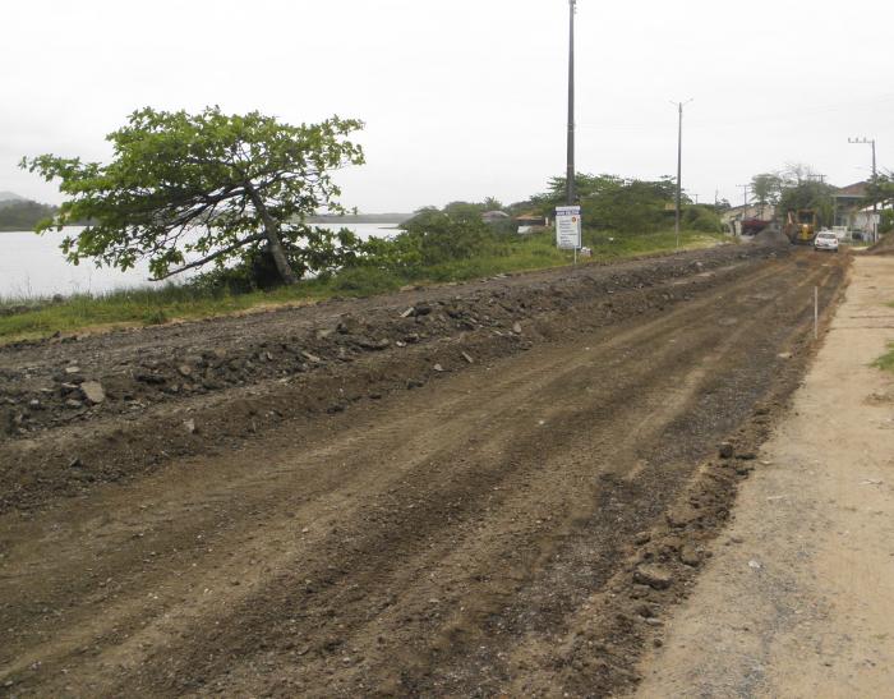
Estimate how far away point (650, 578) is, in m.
4.64
